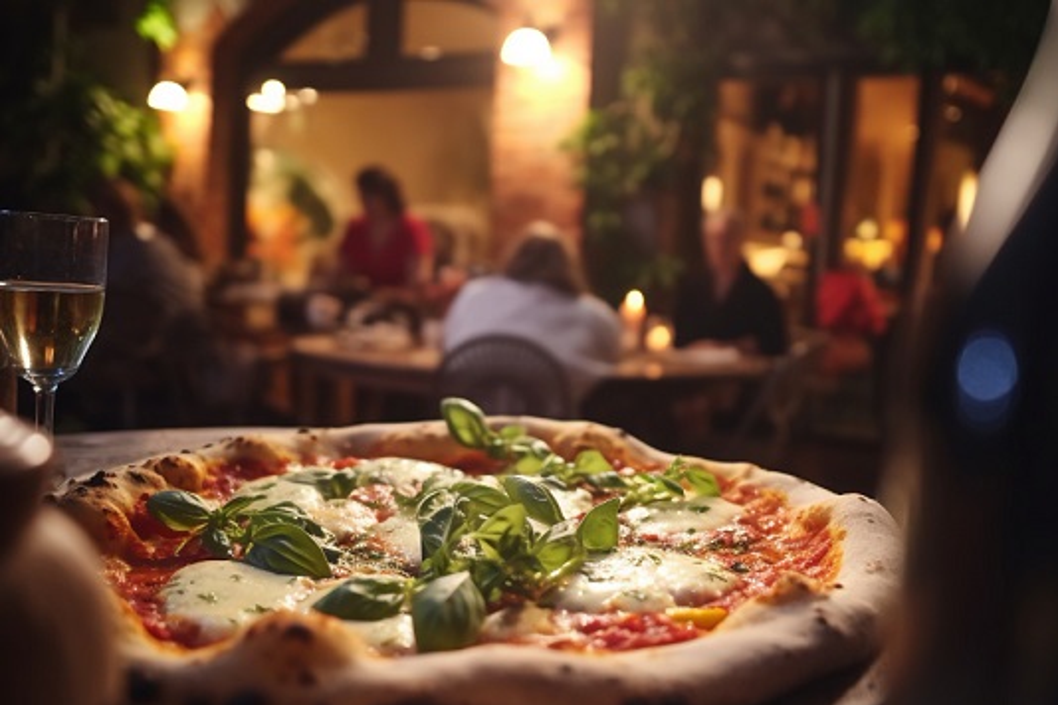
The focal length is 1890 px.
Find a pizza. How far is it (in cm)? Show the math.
Pixel: (476, 577)
Edges: (107, 571), (892, 583)
Size in pixels = sqrt((892 - 107)**2 + (583 - 571)**2) = 785 px
True size ~ 30.7 cm
Depth = focal length * true size / size in pixels = 1890 * 30.7 / 785 = 73.9 cm
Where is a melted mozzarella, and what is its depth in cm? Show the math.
Pixel: (260, 597)
Edges: (165, 587), (411, 628)
Size in pixels = sqrt((411 - 165)**2 + (628 - 587)**2) = 249 px
True size ~ 9.5 cm
Depth = focal length * true size / size in pixels = 1890 * 9.5 / 249 = 72.1 cm
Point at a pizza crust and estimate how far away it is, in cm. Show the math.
Pixel: (498, 674)
Edges: (123, 608), (878, 620)
Size in pixels = sqrt((878 - 123)**2 + (620 - 608)**2) = 755 px
True size ~ 25.0 cm
Depth = focal length * true size / size in pixels = 1890 * 25.0 / 755 = 62.6 cm
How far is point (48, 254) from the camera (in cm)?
79.6
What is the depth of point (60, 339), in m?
0.805
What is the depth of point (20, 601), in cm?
42.7
